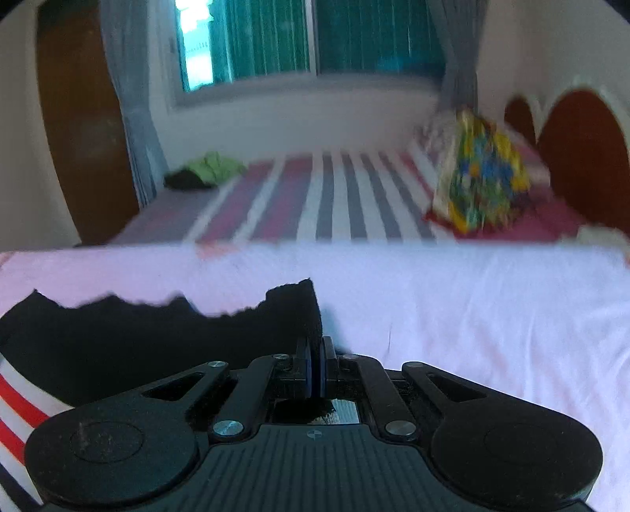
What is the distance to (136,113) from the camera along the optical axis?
136.5 centimetres

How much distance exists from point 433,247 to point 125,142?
2105 millimetres

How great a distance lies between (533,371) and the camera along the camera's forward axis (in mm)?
170

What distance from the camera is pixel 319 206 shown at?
3.515 ft

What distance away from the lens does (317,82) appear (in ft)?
4.737

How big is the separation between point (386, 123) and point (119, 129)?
1.770 m

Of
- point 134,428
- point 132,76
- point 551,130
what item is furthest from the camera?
point 132,76

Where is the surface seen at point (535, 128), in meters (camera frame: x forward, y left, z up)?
(1.093, -1.154, 0.760)

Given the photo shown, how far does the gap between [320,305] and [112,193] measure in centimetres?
225.7

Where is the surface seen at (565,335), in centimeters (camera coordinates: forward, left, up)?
(18.9, -22.3, -5.7)

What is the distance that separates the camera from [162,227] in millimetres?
1052

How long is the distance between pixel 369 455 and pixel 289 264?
25.0 cm

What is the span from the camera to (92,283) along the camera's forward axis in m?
0.281

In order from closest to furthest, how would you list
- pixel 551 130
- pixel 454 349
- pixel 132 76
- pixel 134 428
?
pixel 134 428 → pixel 454 349 → pixel 551 130 → pixel 132 76

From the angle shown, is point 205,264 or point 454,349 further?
point 205,264

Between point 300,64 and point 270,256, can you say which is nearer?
point 270,256

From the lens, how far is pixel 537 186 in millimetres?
888

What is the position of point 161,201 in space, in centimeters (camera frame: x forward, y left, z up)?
(128.5, 77.6, 35.2)

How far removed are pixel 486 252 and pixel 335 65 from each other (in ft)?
5.344

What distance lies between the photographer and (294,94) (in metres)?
1.480

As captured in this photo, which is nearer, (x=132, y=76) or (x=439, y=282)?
(x=439, y=282)

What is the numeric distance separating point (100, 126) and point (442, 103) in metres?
2.286

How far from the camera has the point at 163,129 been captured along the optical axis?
155.3 centimetres
